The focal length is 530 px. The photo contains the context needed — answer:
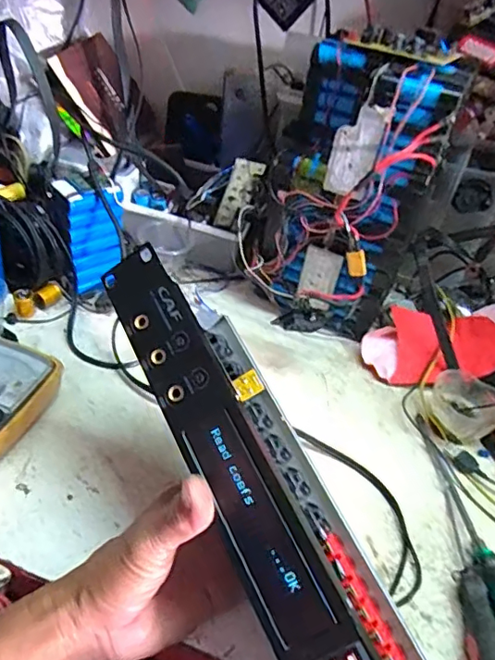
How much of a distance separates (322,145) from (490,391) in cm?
29.3

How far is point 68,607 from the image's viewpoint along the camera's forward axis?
1.056ft

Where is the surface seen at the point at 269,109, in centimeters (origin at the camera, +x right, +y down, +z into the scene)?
(2.6, -29.1, 69.1)

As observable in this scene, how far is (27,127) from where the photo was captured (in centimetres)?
67.6

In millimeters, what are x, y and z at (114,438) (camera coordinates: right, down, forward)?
(-123, 97, 478)

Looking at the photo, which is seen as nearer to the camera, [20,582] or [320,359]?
[20,582]

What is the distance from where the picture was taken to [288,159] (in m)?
0.542

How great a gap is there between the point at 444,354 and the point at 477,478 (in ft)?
0.531

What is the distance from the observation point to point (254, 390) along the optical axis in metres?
0.401

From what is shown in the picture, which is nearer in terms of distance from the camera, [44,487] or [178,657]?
[178,657]

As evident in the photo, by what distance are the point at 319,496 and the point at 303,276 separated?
0.276 metres

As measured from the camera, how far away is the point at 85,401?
50.2cm

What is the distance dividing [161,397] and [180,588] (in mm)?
127

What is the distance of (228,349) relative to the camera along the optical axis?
433mm

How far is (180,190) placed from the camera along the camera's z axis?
2.199 feet

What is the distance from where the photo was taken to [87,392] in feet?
1.669

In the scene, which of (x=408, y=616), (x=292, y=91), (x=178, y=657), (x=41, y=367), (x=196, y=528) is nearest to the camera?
(x=196, y=528)

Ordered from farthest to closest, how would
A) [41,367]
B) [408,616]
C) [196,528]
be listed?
1. [41,367]
2. [408,616]
3. [196,528]

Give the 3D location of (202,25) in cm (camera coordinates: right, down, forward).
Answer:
(-6.2, -40.5, 68.1)

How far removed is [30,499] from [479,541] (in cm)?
35.9

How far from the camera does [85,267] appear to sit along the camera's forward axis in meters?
0.591

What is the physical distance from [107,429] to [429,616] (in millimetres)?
292

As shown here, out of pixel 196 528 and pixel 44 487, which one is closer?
pixel 196 528
